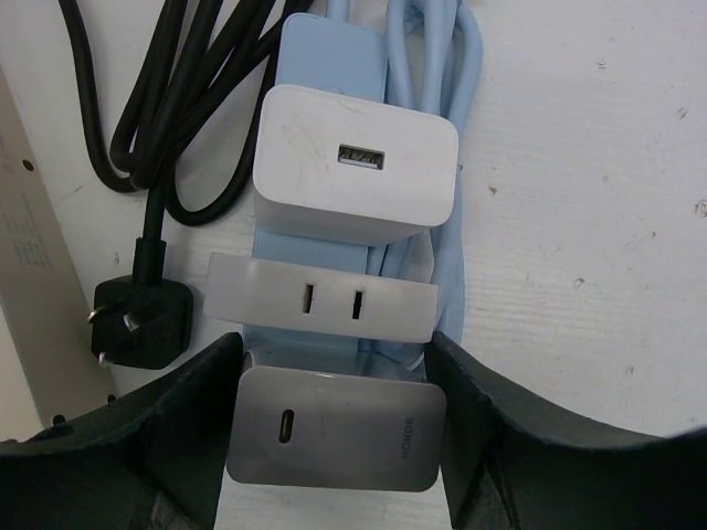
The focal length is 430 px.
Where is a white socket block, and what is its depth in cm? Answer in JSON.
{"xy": [351, 170], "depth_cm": 11.2}
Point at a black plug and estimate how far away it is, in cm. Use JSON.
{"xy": [140, 317], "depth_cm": 17.0}
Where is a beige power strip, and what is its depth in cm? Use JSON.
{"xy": [52, 380], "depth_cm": 15.5}
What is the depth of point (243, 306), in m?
0.117
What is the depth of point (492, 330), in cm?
19.0
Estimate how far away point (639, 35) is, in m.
0.202
